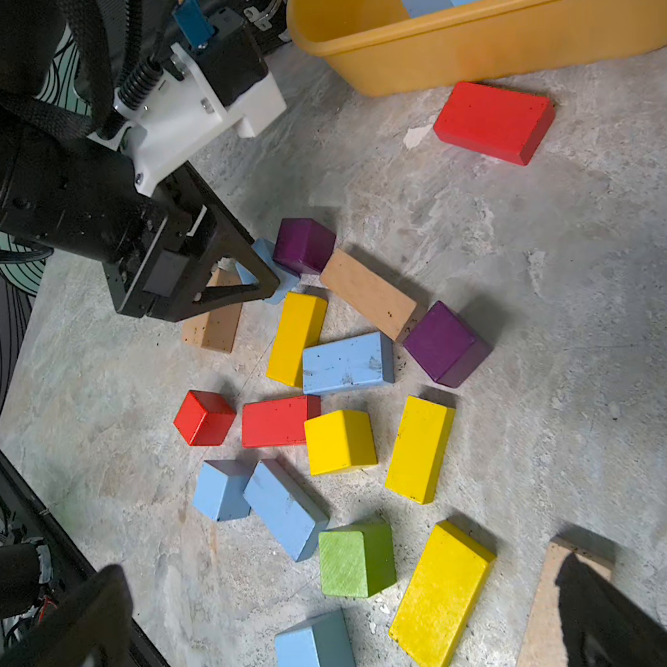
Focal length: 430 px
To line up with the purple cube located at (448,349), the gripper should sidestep right.
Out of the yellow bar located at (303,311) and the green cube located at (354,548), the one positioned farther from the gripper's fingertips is the yellow bar.
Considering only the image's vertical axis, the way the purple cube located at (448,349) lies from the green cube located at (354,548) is up.
